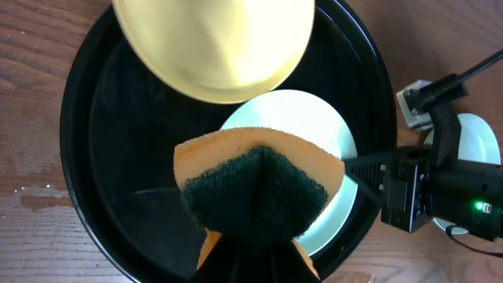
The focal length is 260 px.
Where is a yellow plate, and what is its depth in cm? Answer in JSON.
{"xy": [216, 39], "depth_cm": 24.6}
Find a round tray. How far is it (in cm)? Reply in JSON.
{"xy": [103, 158], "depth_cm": 22.8}
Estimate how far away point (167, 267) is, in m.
0.252
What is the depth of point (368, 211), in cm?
33.3
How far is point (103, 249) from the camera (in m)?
0.220
